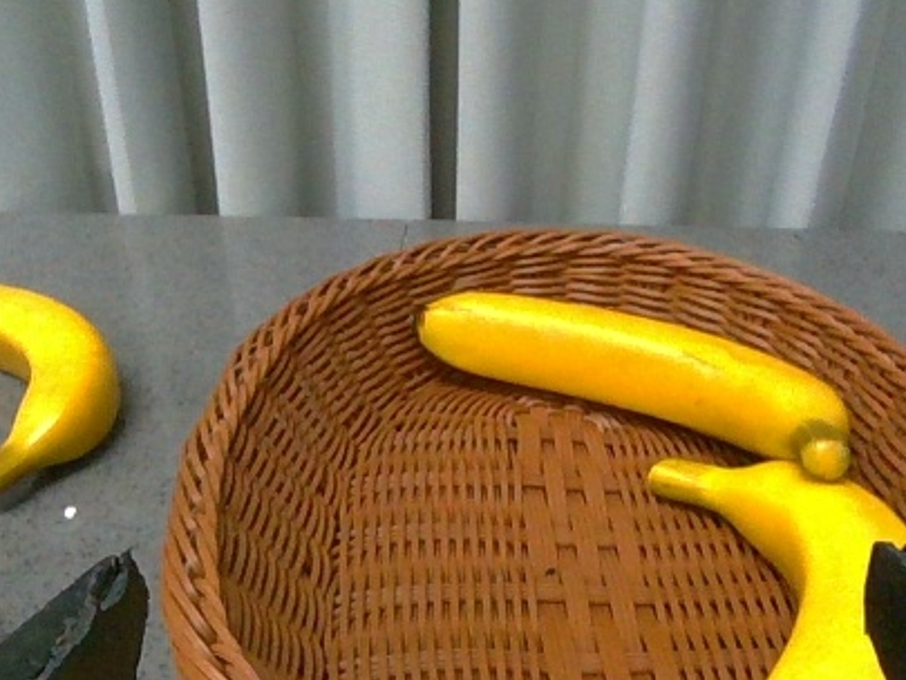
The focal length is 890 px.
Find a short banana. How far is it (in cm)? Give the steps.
Pixel: (710, 383)
Edge pixels: (428, 304), (846, 430)
Size in the image = sqrt((846 - 428)^2 + (430 - 304)^2) = 437 px
Physical size: about 17.7 cm
Depth = focal length * physical size / size in the image = 890 * 17.7 / 437 = 36.0 cm
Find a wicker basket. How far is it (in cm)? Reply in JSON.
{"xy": [473, 660], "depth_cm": 27.4}
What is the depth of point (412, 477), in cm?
35.3
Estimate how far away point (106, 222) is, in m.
0.632
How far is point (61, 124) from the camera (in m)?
0.654
